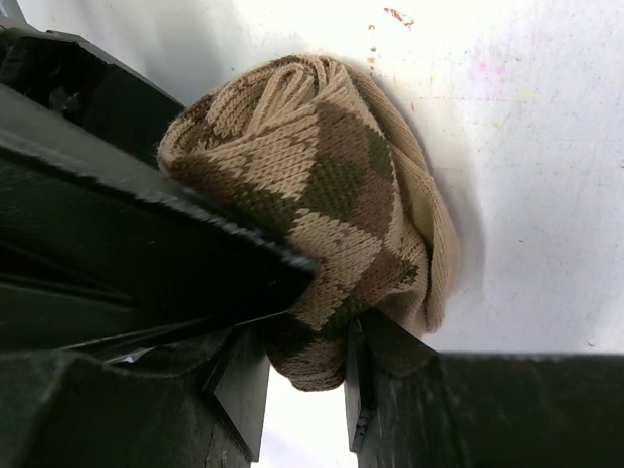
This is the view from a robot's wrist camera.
how much deeper in the frame is the surface at [495, 289] than the surface at [419, 21]
Measure in cm. -> about 2.6 centimetres
Answer this for the image: the surface at [0, 329] closer to the camera than the surface at [583, 329]? Write 1 for yes and 0 for no. -> 1
Work out how far the brown-and-tan argyle sock at [324, 194] is from the camera's viewpoint. Measure in cm. -> about 8.8 centimetres
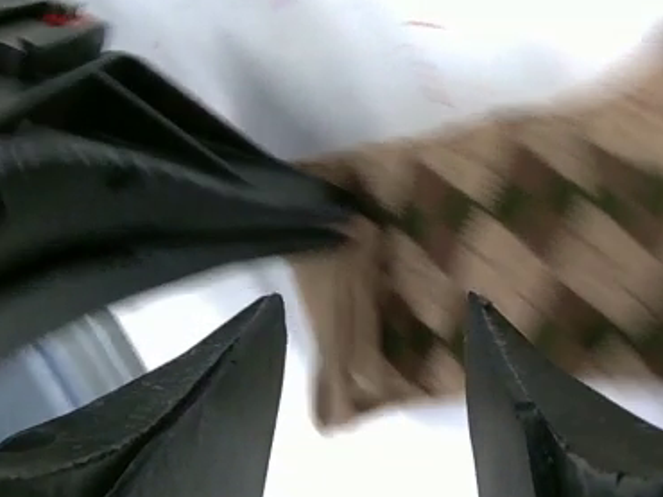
Work out how far the surface at [594, 90] is from the camera's viewpoint. Measure in cm. -> about 16.3 centimetres
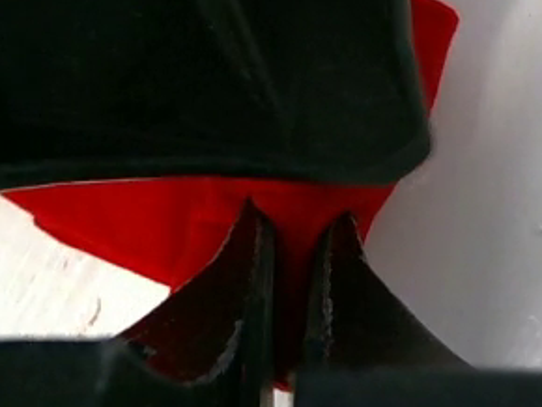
Work out how far the red sock at [144, 223] is from the camera's viewpoint. Measure in cm. -> about 17.5 centimetres
